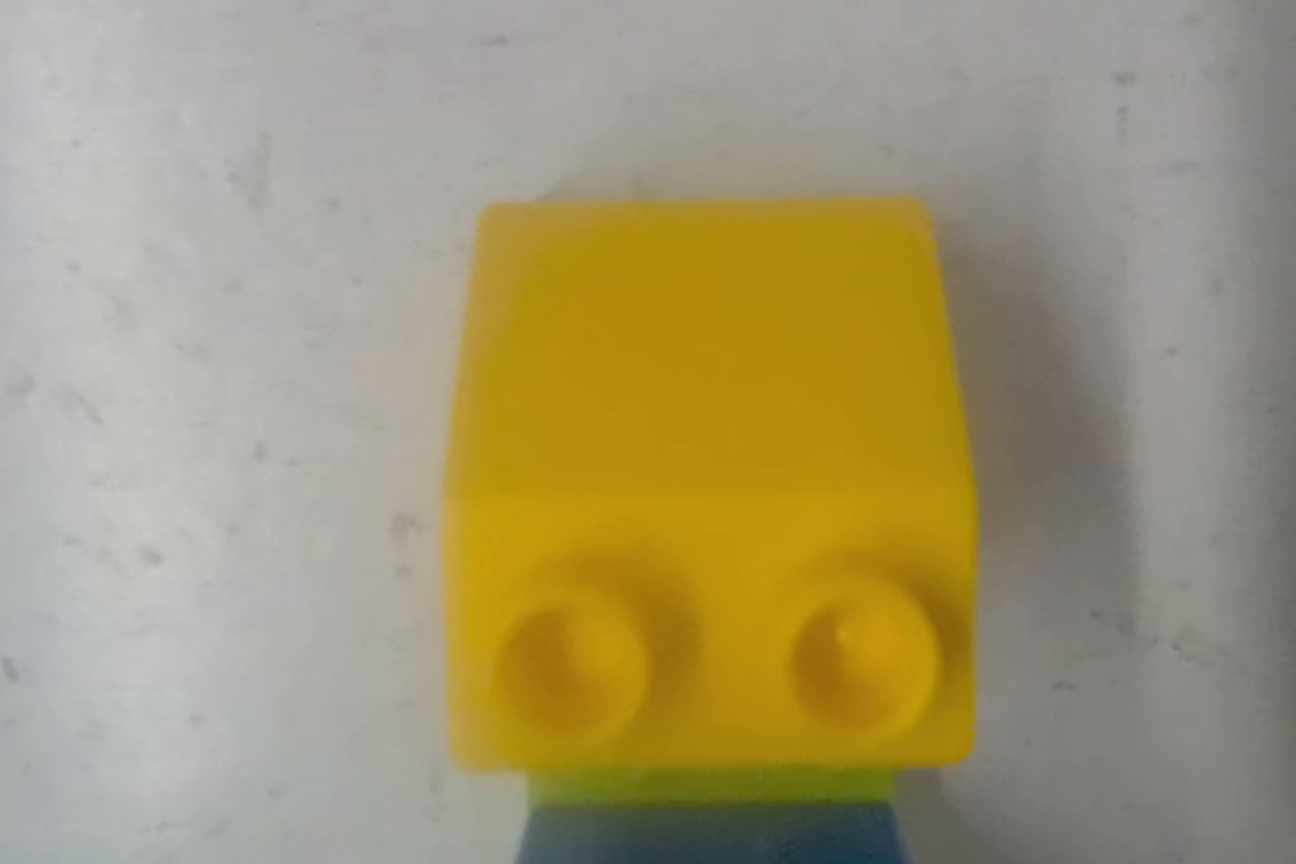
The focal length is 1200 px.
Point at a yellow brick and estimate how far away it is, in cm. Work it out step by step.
Position in the image: (706, 506)
Edge pixels: (709, 203), (709, 765)
Size in the image = 765 − 203 = 562 px
Actual size ≈ 3.9 cm
Distance = focal length × actual size ÷ size in the image = 1200 × 3.9 ÷ 562 = 8.3 cm
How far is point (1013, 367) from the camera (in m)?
0.10
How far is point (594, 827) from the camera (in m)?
0.09
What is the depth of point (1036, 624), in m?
0.10
